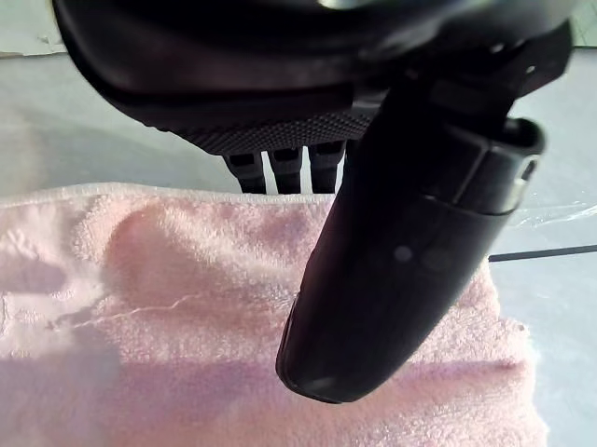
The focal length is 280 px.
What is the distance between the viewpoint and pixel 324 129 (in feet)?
0.231

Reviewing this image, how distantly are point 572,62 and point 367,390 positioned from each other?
0.432m

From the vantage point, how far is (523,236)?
272 mm

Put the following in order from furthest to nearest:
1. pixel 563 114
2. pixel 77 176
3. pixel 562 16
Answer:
pixel 563 114
pixel 77 176
pixel 562 16

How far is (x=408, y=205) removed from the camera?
44mm

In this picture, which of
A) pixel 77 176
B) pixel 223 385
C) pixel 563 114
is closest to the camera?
pixel 223 385

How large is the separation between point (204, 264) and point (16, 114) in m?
0.255

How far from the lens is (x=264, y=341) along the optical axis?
0.132m

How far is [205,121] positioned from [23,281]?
0.476ft

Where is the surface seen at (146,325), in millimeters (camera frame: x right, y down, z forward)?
(-82, 45, 140)

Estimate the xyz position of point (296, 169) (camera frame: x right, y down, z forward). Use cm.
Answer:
(-0.7, -2.9, 12.7)

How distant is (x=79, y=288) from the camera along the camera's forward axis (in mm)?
140

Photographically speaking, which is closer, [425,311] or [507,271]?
[425,311]

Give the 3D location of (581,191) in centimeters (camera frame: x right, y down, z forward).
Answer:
(27.1, -4.4, 28.3)

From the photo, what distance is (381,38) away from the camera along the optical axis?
41 millimetres

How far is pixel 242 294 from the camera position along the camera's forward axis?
13.7cm

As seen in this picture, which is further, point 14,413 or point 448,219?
point 14,413

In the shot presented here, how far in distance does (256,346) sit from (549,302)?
0.277 metres

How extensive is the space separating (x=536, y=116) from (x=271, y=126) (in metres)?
0.344

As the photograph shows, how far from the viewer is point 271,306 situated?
0.446ft

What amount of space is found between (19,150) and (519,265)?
1.475 feet

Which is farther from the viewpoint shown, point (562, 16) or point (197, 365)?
point (197, 365)

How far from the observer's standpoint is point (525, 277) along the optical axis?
0.264 metres
